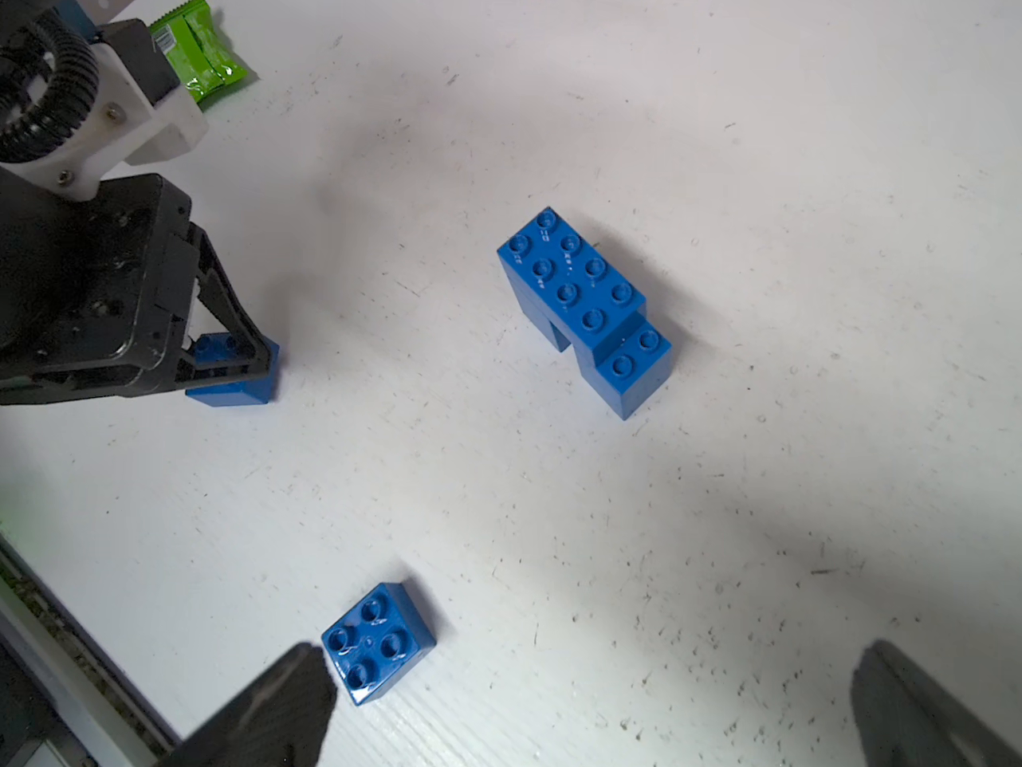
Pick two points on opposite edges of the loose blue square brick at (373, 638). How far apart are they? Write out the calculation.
Actual size ≈ 3.4 cm
Edge pixels: (348, 610), (403, 672)
Size in pixels = √((403 − 348)² + (672 − 610)²) = 83 px
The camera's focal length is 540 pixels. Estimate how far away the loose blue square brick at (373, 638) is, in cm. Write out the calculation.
Depth = focal length × actual size / size in pixels = 540 × 3.4 / 83 = 22.1 cm
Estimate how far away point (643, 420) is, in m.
0.265
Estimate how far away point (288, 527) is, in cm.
26.2
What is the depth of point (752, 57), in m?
0.341
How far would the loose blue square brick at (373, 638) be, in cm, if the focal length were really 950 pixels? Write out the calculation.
Depth = focal length × actual size / size in pixels = 950 × 3.4 / 83 = 38.9 cm
